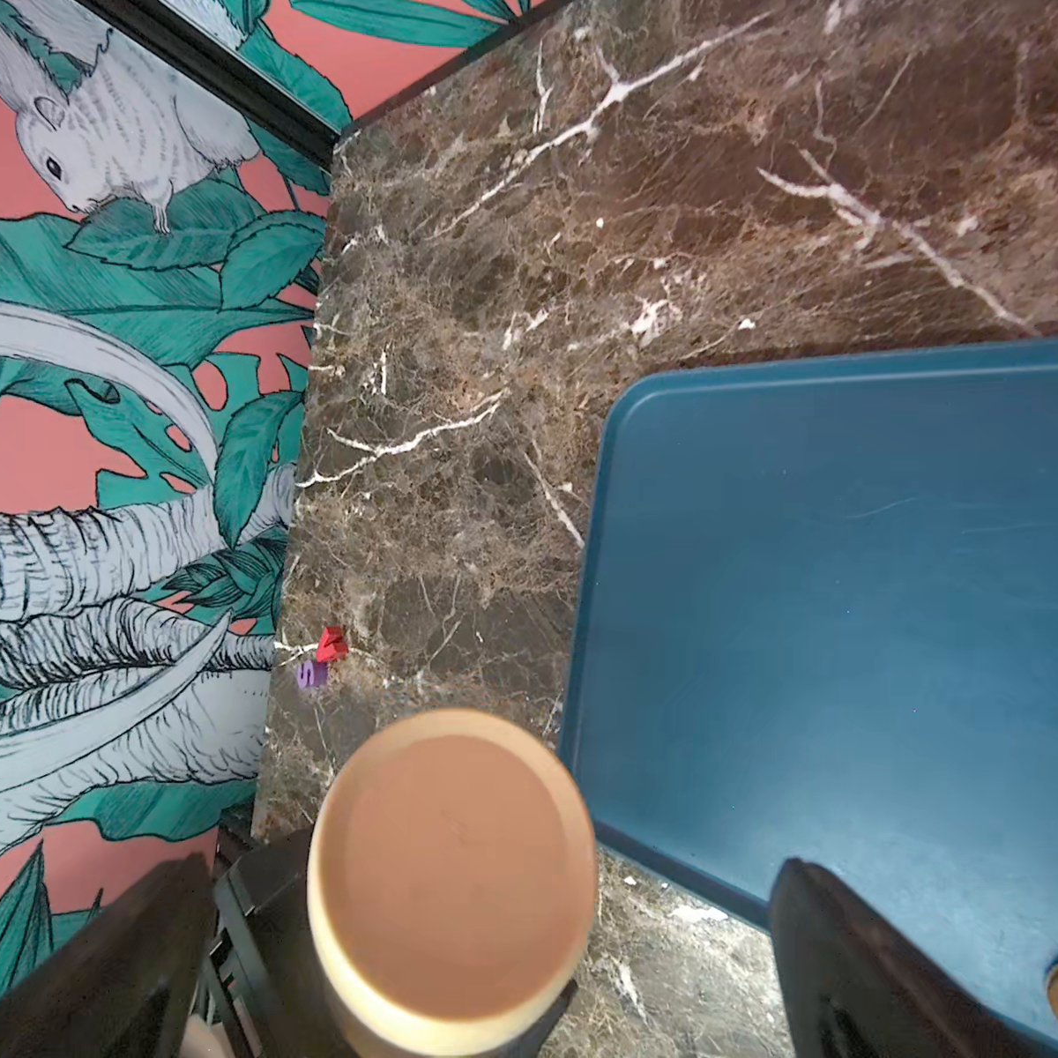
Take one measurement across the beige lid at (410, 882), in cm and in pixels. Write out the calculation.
Real size ~ 7.4 cm
Edges: (309, 882), (596, 882)
Size in pixels = 596 - 309 = 287 px
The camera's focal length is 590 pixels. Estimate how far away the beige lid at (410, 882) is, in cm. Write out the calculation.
Distance from the camera = focal length * real size / size in pixels = 590 * 7.4 / 287 = 15.2 cm
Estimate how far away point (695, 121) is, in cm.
37.2
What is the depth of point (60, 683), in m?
0.54
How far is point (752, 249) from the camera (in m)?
0.34
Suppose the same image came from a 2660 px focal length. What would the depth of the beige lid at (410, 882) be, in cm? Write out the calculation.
Distance from the camera = focal length * real size / size in pixels = 2660 * 7.4 / 287 = 68.6 cm
